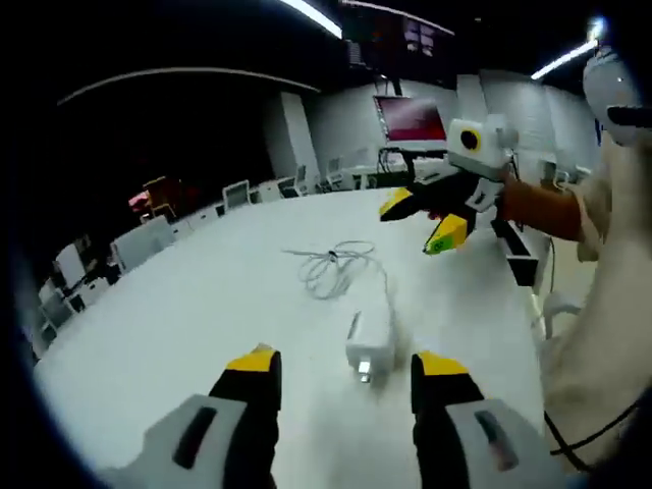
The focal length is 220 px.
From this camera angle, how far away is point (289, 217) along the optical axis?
0.67m

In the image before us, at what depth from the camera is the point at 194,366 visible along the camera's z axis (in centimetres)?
17.3

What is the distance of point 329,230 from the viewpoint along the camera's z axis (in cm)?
47.8

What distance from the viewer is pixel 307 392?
14.2 centimetres

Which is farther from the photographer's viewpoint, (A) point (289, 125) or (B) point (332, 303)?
(A) point (289, 125)

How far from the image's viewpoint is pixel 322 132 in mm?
4382

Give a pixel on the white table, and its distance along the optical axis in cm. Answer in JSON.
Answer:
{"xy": [204, 306], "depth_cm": 28.5}

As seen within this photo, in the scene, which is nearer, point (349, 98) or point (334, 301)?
point (334, 301)

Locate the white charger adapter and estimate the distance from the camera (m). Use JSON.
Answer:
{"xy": [369, 338], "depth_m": 0.139}

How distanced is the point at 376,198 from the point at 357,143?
4.13 meters

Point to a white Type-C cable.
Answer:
(331, 267)

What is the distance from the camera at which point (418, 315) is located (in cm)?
19.8

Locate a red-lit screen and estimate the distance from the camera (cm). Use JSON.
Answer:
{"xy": [413, 117], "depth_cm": 76.6}

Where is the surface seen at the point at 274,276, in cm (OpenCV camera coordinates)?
(-10.8, 4.1, 33.2)

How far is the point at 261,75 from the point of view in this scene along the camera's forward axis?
7.401 feet

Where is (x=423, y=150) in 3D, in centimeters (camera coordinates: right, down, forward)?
(25.6, -31.7, 59.0)

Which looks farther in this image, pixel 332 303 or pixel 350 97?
pixel 350 97

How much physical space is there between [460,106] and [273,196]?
4.05 m

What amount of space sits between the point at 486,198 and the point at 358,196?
0.58m

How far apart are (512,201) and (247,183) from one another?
110.97 inches

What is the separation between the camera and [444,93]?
3.16 meters
